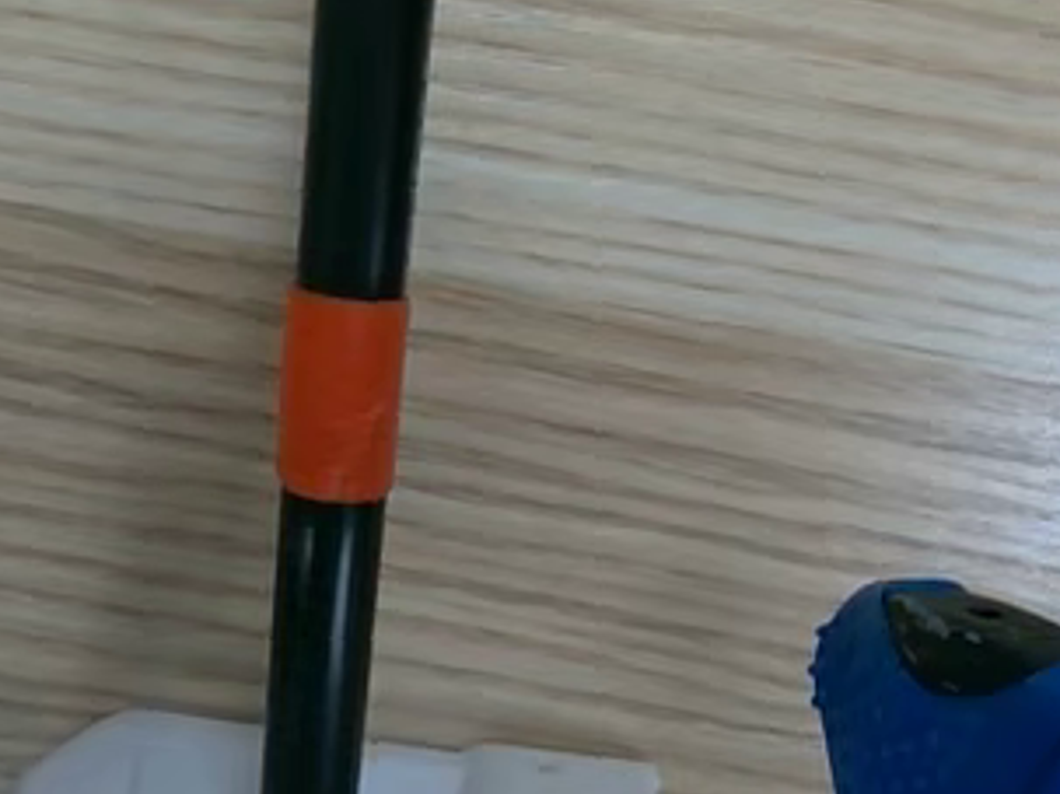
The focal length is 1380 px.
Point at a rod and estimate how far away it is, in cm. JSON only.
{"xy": [295, 743], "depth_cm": 16.1}
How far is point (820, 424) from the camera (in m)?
0.18
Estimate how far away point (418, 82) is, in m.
0.14
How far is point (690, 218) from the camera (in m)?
0.17
